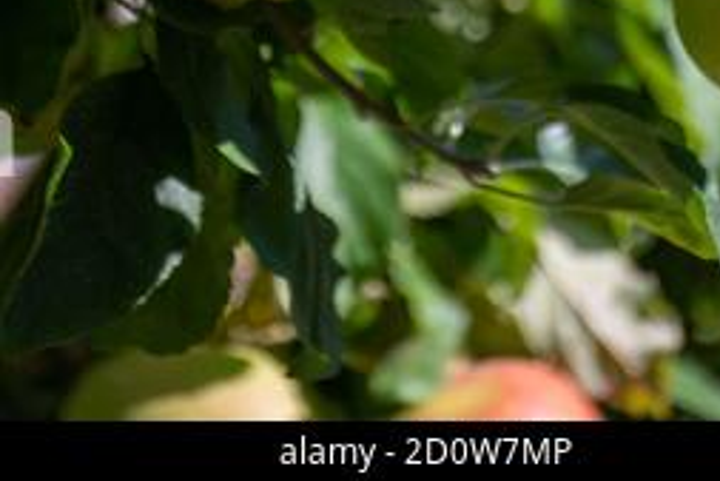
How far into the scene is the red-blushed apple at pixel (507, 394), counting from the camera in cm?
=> The camera is separated from the red-blushed apple at pixel (507, 394) by 156 cm.
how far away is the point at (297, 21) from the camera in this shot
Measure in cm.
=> From where the picture was taken, the point at (297, 21) is about 121 cm away.
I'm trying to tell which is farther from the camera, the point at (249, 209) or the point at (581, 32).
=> Out of the point at (249, 209) and the point at (581, 32), the one further from the camera is the point at (581, 32).
